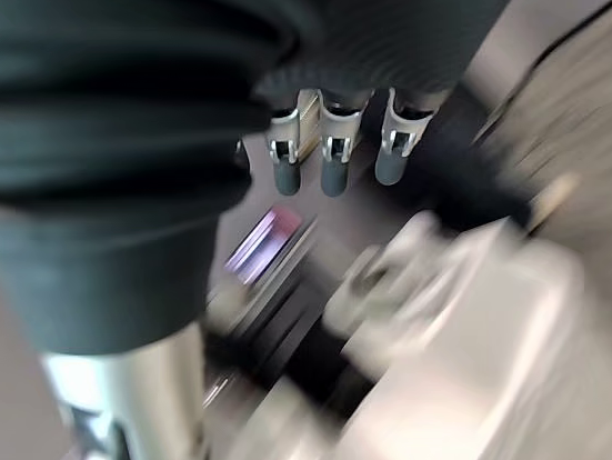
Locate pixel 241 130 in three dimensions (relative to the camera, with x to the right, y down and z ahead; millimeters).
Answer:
(-12, -18, 60)

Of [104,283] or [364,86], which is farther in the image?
[364,86]

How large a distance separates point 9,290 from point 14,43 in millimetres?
39

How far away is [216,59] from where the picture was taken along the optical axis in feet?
0.171

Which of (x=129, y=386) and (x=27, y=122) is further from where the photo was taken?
(x=129, y=386)

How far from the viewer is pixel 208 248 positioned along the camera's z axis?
0.219ft

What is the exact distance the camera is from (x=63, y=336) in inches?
2.24

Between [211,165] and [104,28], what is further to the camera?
[211,165]

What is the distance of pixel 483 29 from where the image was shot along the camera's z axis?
2.93 inches

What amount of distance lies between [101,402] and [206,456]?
4.8 centimetres

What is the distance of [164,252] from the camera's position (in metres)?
0.059

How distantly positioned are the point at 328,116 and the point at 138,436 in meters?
0.128

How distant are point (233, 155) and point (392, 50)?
4.0 cm

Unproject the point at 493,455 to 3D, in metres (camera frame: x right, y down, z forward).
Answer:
(0.203, 0.244, 0.367)

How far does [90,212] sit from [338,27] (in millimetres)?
54

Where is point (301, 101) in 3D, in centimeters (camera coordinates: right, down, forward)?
(-0.2, -5.1, 13.5)

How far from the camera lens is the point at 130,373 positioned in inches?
2.43

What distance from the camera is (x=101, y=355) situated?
59 mm

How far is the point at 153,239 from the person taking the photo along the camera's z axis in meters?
0.056

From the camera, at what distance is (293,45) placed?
0.062 m
